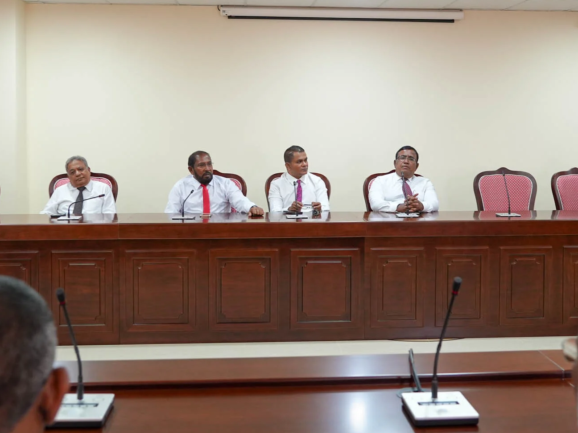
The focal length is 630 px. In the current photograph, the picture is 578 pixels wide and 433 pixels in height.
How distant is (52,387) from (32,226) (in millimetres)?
3297

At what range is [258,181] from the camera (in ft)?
21.7

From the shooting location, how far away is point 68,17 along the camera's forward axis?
6.29 meters

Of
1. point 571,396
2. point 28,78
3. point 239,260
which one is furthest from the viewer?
point 28,78

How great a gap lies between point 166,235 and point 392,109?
348cm

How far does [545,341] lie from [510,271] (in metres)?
0.53

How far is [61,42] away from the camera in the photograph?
6.32 m

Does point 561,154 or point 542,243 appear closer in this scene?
point 542,243

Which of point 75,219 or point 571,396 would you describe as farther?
point 75,219

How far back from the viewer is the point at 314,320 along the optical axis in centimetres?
409

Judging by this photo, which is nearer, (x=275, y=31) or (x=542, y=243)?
(x=542, y=243)

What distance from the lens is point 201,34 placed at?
643 cm

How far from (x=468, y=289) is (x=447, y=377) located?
257 centimetres

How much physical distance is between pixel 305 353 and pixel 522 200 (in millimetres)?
2831

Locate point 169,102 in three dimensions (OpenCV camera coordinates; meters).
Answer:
(-1.24, -1.18, 6.47)

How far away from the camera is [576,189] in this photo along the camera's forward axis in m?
5.64

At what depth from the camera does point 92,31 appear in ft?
20.8

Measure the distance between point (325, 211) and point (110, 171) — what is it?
2.71 metres

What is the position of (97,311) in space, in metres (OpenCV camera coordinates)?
(-1.21, 0.60, 4.05)

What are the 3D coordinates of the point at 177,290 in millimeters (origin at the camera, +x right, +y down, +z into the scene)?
(-706, 467, 4053)

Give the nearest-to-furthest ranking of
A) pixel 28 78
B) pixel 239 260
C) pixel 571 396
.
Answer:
pixel 571 396 < pixel 239 260 < pixel 28 78

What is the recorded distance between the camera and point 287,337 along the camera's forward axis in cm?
410

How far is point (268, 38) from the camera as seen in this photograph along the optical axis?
6476 millimetres
